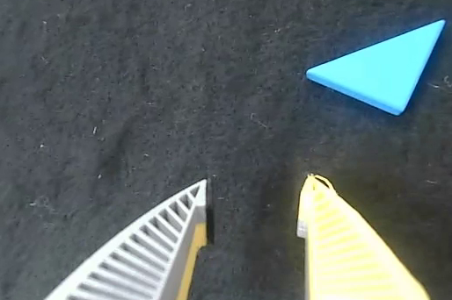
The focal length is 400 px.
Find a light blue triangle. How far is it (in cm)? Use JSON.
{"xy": [379, 68], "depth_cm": 13.2}
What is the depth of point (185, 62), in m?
0.155
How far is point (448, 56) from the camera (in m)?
0.135
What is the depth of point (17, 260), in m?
0.158
